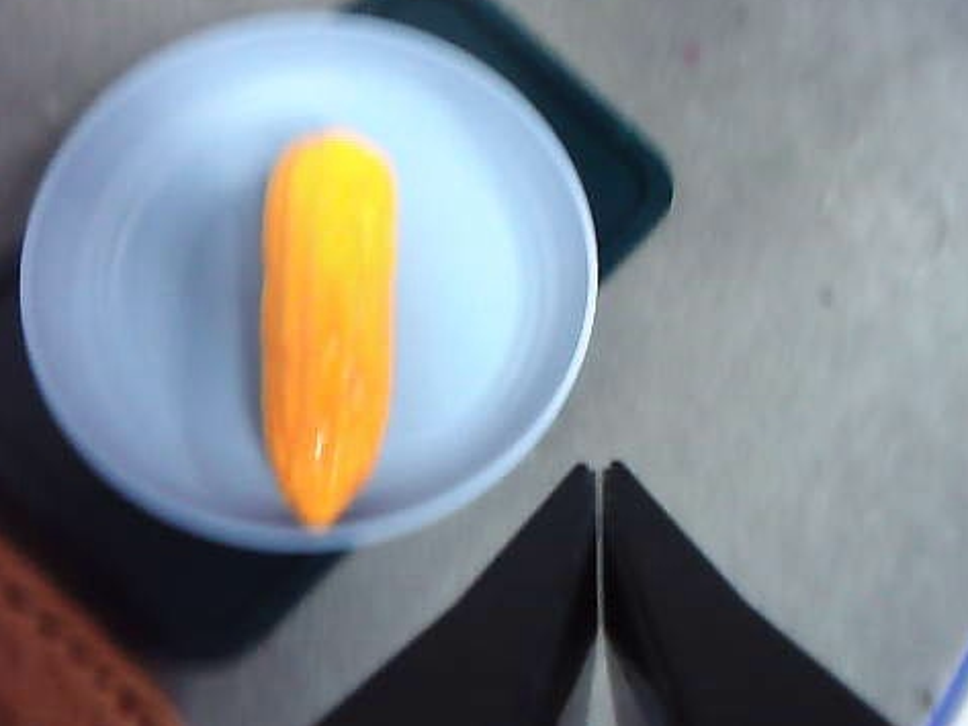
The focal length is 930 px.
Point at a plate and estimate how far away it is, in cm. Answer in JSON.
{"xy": [142, 262], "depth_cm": 34.7}
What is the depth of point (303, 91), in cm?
37.9
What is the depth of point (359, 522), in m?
0.315
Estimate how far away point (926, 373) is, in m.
0.422
